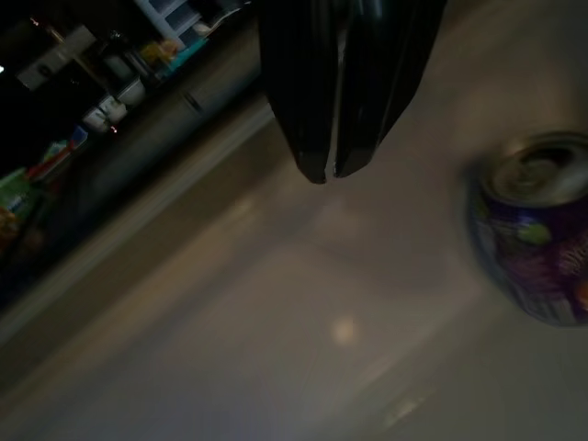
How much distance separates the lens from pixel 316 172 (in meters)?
0.088

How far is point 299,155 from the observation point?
83mm

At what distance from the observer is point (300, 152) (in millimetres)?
81

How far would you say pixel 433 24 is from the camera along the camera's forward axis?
0.065 m

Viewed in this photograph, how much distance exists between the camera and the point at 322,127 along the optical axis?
7.4 centimetres

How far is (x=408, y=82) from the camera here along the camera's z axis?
72mm

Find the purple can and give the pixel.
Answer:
(534, 241)
